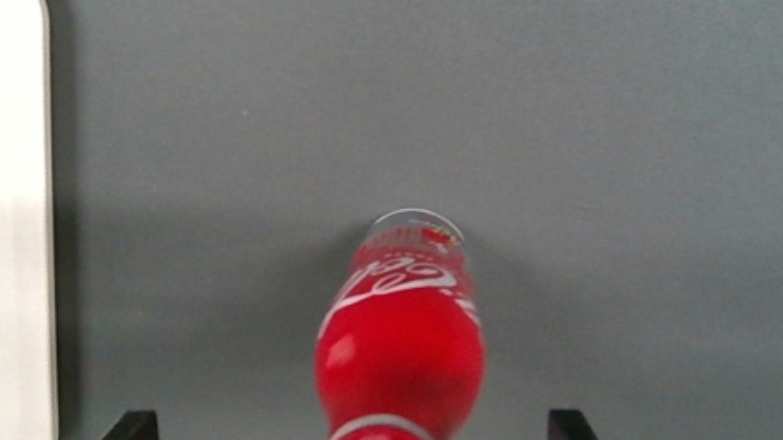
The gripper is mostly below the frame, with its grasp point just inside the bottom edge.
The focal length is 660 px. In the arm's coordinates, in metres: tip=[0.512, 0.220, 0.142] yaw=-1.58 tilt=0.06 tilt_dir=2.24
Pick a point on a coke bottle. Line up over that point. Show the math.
Coke bottle: at (394, 420)
Where the gripper would land: (347, 422)
Offset right in the picture ≈ 0.012 m
Offset up in the picture ≈ 0.005 m
Picture right, in the arm's axes = (cos(yaw), sin(yaw)) = (cos(-1.58), sin(-1.58)) = (-0.009, -1.000)
Picture up, in the arm's axes = (-sin(yaw), cos(yaw)) = (1.000, -0.009)
Move = offset right * picture right + offset up * picture up = 0.012 * (-0.009, -1.000) + 0.005 * (1.000, -0.009) = (0.005, -0.012) m
Target = tip + move = (0.512, 0.220) + (0.005, -0.012) = (0.517, 0.208) m
Length of the move = sqrt(0.005^2 + (-0.012)^2) = 0.013 m
Lined up before the move (within 0.02 m)? 0.013 < 0.02, so yes
